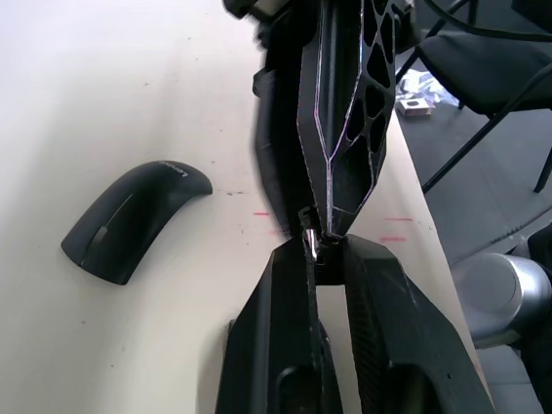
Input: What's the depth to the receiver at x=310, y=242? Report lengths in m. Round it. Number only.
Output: 0.09
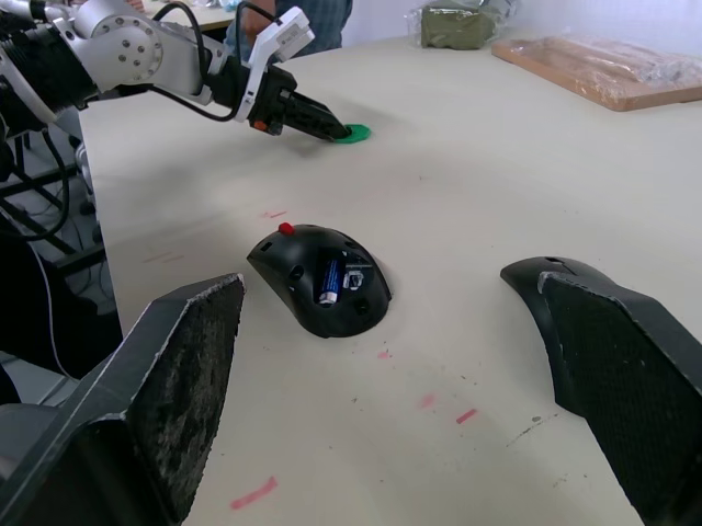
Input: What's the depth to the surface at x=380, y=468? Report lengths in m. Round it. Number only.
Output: 0.18
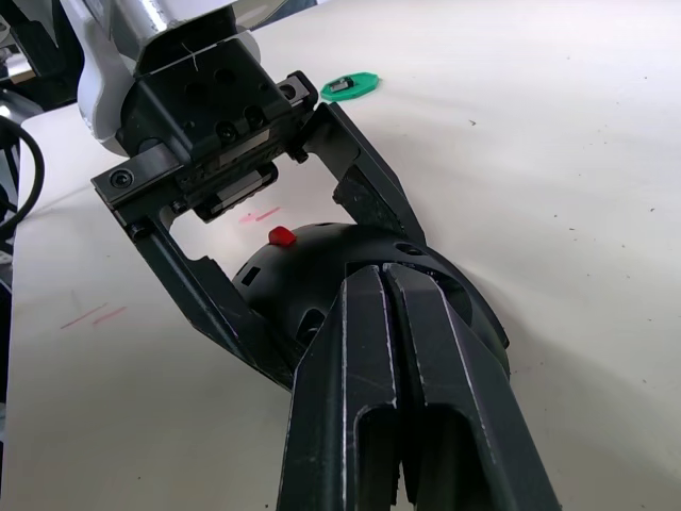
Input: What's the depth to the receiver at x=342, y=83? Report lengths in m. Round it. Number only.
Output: 0.34
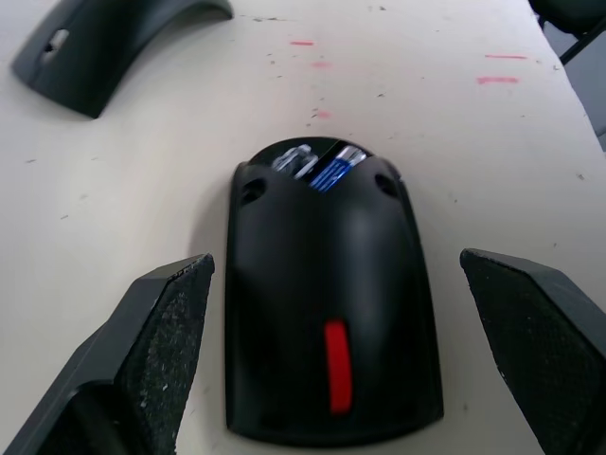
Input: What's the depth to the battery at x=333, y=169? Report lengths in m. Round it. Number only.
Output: 0.12
